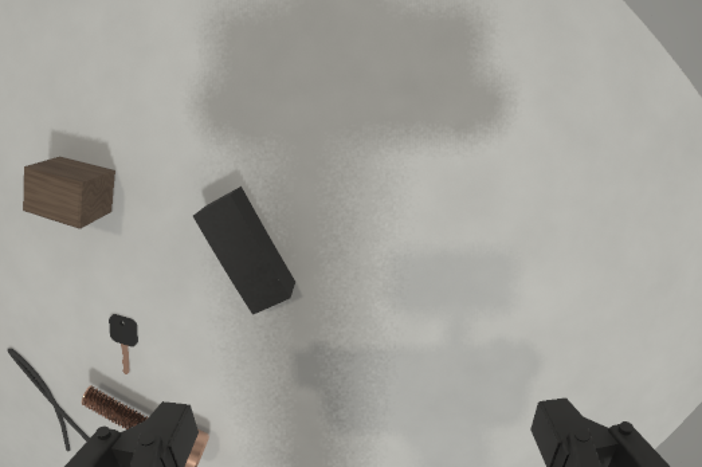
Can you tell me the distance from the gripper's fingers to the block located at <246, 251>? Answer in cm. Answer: about 15.2 cm
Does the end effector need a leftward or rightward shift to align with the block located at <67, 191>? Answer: left
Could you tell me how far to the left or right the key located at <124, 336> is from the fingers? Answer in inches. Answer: left by 7.1 in
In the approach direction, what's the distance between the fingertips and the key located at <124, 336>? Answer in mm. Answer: about 155 mm
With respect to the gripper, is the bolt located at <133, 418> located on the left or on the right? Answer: left
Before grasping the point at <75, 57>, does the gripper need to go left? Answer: yes
